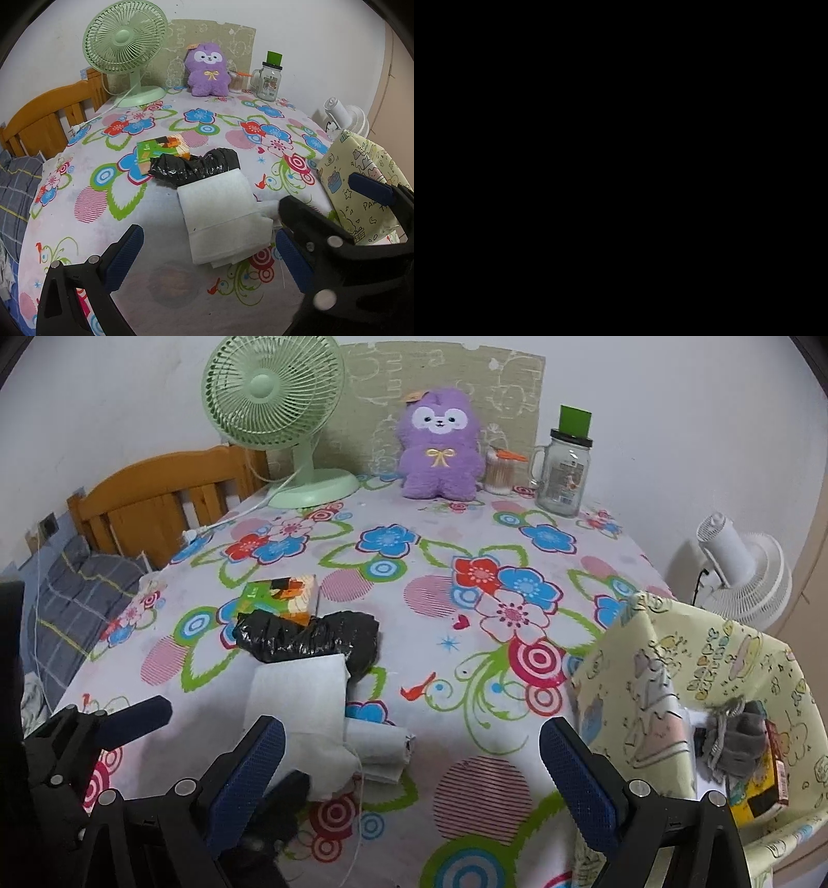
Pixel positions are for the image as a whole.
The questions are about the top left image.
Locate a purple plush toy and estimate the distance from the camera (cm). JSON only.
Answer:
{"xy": [208, 72], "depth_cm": 40.4}

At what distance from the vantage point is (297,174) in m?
0.235

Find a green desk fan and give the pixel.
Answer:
[127,49]

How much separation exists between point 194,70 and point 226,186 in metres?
0.437

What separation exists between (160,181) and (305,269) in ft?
0.611

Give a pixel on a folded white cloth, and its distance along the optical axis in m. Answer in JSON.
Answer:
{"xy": [220, 211], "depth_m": 0.142}

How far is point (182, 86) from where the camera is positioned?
0.523 metres

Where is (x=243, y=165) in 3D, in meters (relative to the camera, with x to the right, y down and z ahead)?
(0.052, -0.022, 0.236)

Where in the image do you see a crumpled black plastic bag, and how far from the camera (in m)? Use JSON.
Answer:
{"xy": [196, 167], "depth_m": 0.185}

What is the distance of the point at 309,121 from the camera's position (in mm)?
425

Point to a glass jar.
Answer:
[269, 80]

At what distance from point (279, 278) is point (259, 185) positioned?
0.124 meters

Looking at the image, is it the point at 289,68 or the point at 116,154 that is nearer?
the point at 116,154

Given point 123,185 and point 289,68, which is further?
point 289,68

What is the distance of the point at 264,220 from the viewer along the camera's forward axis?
0.444 ft

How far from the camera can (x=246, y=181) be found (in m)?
0.163

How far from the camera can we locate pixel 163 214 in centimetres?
17.2

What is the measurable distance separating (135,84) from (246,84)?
1.414 ft

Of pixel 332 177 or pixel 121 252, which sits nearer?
pixel 121 252

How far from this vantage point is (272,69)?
1.322 feet

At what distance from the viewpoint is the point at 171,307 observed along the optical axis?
4.13 inches

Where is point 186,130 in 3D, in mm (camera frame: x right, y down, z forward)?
(-43, -97, 295)
